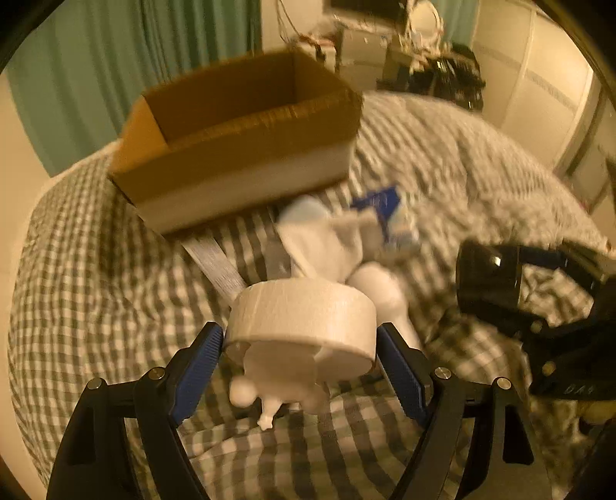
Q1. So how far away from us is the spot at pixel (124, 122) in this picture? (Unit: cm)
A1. 88.7

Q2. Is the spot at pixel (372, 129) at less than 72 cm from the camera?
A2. Yes

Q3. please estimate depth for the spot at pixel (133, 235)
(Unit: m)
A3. 0.223

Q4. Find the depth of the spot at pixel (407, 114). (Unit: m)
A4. 0.308

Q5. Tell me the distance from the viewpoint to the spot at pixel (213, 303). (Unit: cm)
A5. 19.8

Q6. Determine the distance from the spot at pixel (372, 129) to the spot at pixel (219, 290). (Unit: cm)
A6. 29.3

